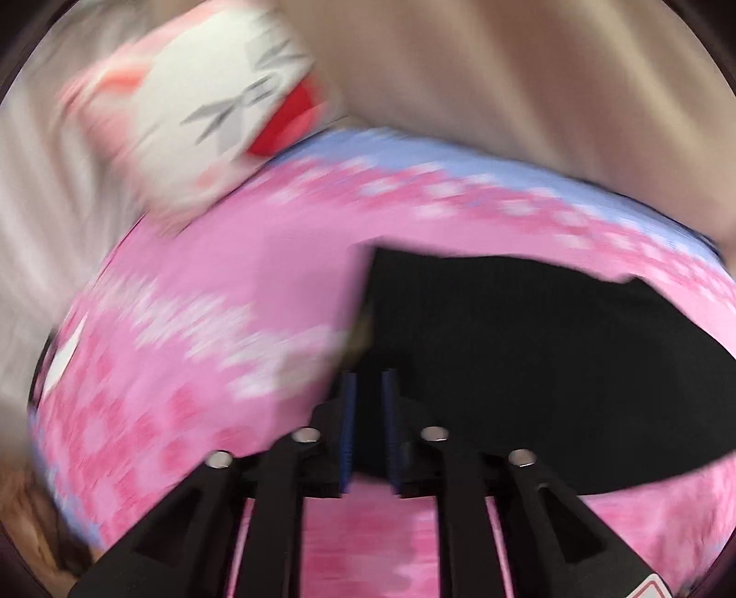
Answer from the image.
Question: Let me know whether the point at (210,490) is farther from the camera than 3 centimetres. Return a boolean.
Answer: True

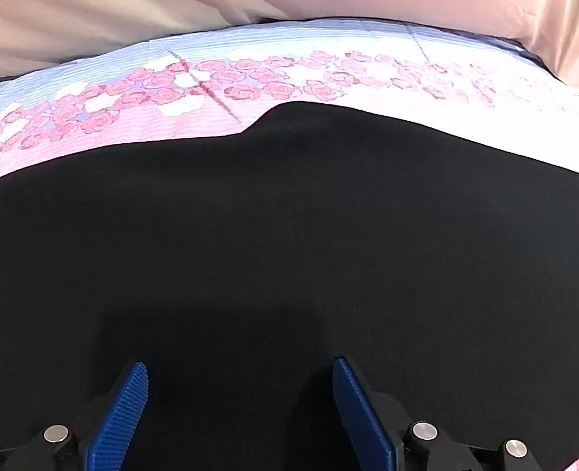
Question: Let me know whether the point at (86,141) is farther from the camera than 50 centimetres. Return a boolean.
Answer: False

